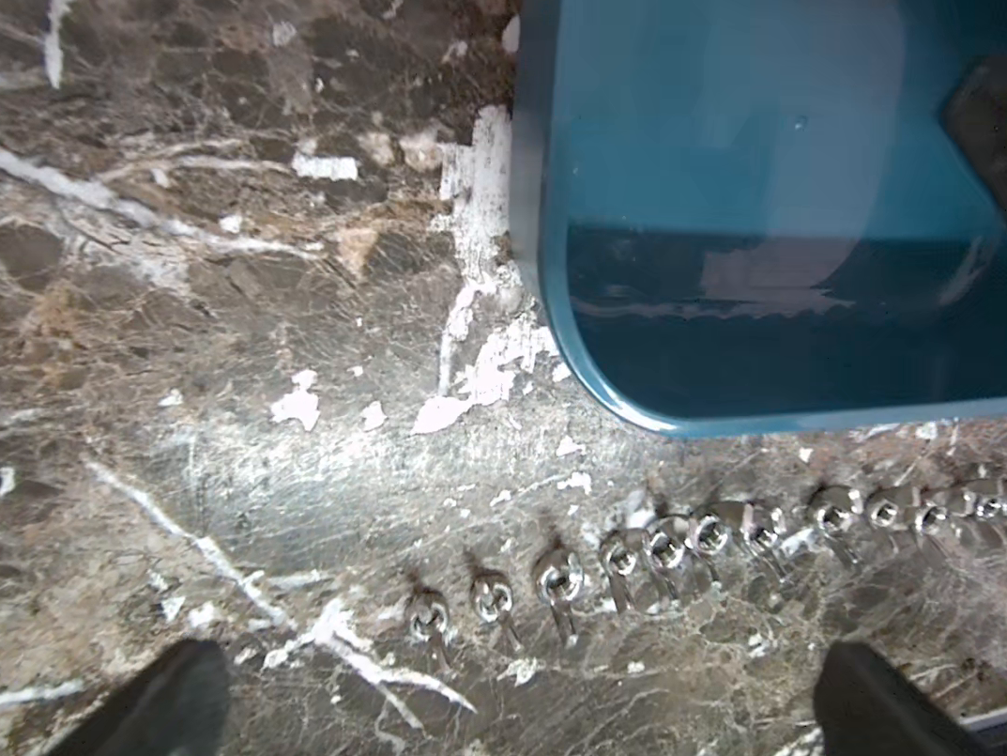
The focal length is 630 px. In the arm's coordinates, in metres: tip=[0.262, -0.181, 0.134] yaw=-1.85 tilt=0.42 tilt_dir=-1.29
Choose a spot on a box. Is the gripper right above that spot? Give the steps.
Box: pixel (713, 144)
Where the gripper would land: (387, 388)
Offset right in the image ~ 0.115 m
Offset up in the image ~ 0.071 m
Image right, in the arm's axes = (cos(yaw), sin(yaw)) = (cos(-1.85), sin(-1.85)) = (-0.276, -0.961)
Image up, in the arm's axes = (-sin(yaw), cos(yaw)) = (0.961, -0.276)
Move = offset right * image right + offset up * image up = 0.115 * (-0.276, -0.961) + 0.071 * (0.961, -0.276) = (0.036, -0.130) m
New position = tip + move = (0.262, -0.181) + (0.036, -0.130) = (0.298, -0.311) m
Length of the move = sqrt(0.036**2 + (-0.130)**2) = 0.135 m
Lined up (within 0.02 m)? 0.135 >= 0.02, so no
